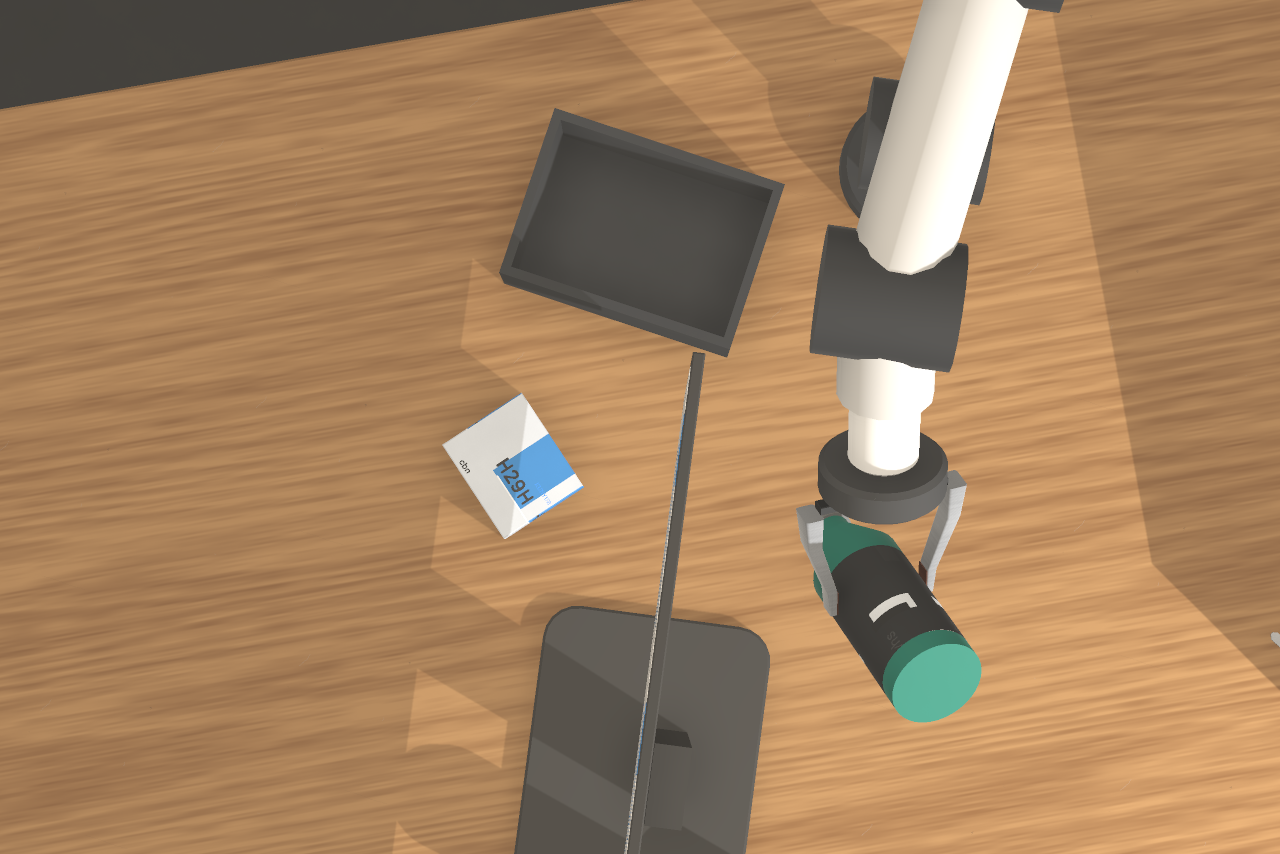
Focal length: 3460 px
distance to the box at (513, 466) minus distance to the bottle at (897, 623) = 37cm
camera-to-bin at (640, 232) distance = 259cm
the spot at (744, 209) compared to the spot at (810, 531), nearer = the spot at (810, 531)
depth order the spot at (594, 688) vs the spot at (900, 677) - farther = the spot at (594, 688)
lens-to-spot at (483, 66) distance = 260cm
